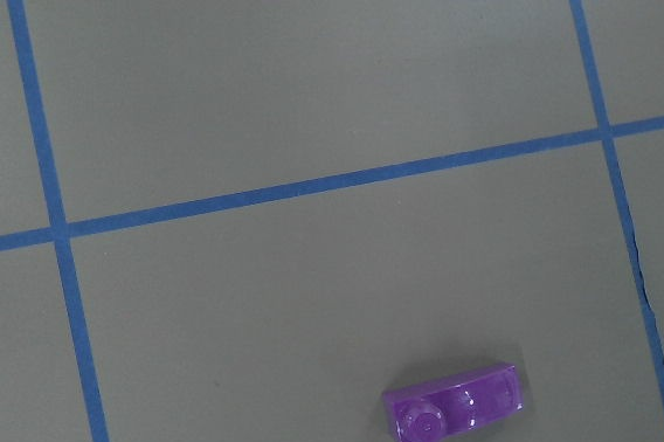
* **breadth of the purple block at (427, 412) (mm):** 37
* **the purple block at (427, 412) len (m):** 0.09
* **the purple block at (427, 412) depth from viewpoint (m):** 0.33
